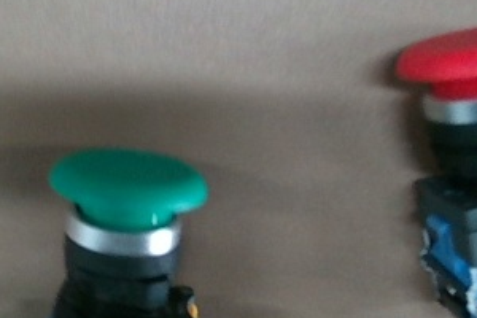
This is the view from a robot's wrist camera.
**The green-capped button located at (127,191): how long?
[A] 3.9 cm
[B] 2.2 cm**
A

